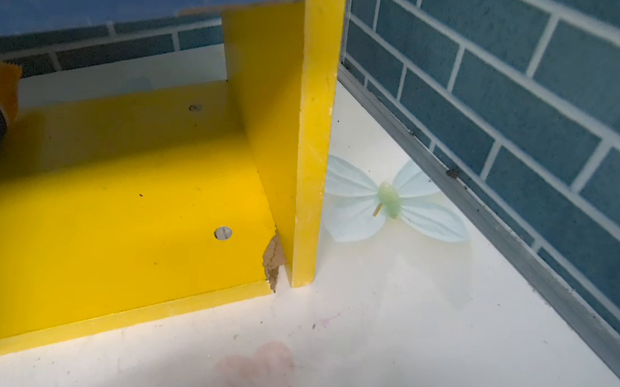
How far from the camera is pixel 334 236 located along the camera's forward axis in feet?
0.756

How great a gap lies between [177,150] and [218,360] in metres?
0.144

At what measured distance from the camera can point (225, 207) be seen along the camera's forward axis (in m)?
0.225

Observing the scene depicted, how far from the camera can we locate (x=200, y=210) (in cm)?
22.1

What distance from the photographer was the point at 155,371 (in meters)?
0.161

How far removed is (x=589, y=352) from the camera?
19.3cm

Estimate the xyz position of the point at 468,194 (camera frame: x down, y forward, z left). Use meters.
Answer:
(0.003, 0.335, -0.131)

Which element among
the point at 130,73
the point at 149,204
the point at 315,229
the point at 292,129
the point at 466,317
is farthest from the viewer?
the point at 130,73

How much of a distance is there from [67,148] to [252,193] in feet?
0.455

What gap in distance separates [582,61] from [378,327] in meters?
0.189

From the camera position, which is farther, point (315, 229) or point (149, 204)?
point (149, 204)

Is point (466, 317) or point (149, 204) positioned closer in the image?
point (466, 317)

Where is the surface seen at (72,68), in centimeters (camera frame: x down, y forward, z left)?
(-12.0, 38.2, 24.6)

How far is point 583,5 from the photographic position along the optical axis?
0.788ft

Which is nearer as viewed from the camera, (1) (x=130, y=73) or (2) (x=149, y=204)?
(2) (x=149, y=204)

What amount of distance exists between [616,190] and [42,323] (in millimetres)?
320

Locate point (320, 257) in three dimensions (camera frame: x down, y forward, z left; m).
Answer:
(0.036, 0.218, -0.006)

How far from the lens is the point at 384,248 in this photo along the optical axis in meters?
0.227

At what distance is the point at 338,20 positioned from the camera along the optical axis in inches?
4.69

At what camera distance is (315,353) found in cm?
17.6

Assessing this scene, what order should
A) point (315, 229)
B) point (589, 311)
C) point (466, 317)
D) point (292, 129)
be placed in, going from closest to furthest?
point (292, 129) → point (315, 229) → point (466, 317) → point (589, 311)

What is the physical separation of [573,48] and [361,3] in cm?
24.3

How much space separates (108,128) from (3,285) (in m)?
0.132
